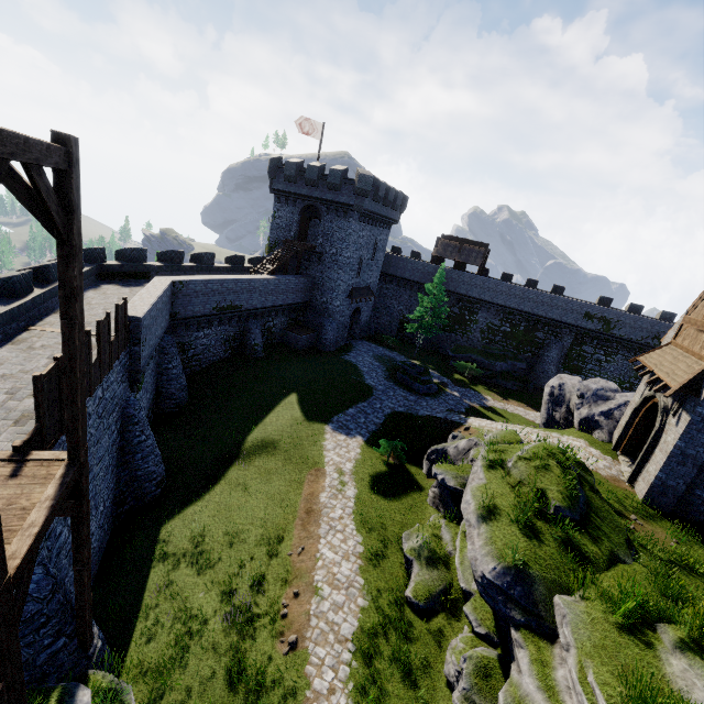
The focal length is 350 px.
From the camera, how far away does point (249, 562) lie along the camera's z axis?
12.8 meters

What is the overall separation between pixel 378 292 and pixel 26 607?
4450cm

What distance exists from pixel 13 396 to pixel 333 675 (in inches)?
471

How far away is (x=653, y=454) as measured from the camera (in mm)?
15000

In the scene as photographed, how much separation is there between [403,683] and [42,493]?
10707 mm

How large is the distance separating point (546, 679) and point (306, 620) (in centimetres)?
689

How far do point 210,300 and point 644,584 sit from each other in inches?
1022

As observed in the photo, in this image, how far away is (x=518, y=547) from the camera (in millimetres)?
10117

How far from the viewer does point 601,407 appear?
826 inches

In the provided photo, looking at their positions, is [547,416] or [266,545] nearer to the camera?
[266,545]

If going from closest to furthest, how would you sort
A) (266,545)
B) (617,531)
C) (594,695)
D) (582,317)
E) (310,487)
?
(594,695), (617,531), (266,545), (310,487), (582,317)

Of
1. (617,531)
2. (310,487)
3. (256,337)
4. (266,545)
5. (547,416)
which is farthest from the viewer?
(256,337)

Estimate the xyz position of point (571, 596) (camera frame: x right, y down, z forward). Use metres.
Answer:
(5.67, 6.33, 9.10)

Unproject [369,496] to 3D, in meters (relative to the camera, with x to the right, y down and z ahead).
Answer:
(0.83, 7.05, 17.16)

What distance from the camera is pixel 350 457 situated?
65.4ft

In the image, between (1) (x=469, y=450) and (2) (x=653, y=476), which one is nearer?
(2) (x=653, y=476)

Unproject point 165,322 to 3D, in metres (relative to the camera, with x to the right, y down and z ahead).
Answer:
(-11.12, -1.74, 21.00)

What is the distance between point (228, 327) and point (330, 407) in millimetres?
10954

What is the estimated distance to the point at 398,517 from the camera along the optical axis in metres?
16.3

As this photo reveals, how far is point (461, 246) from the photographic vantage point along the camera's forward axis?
4306 cm

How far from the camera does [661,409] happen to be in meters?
15.3

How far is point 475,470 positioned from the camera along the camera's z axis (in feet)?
46.9

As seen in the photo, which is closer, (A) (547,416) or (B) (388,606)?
(B) (388,606)
